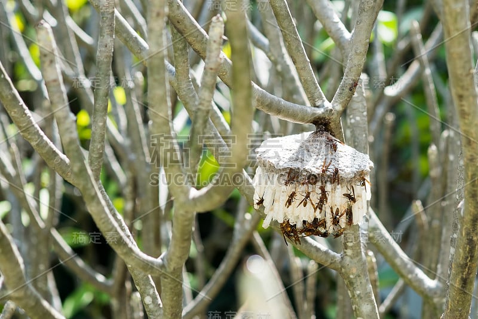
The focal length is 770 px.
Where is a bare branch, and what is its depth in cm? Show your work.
Position in the image: (205, 90)
Edges: (192, 170), (218, 16)
Span in the image = √((218 - 192)² + (170 - 16)²) = 156 px
Physical span ≈ 15.0 cm
Depth = focal length × physical span / span in the image = 770 × 15.0 / 156 = 74.0 cm
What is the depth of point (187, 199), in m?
0.765
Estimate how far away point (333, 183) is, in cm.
83.9
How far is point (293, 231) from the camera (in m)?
0.884
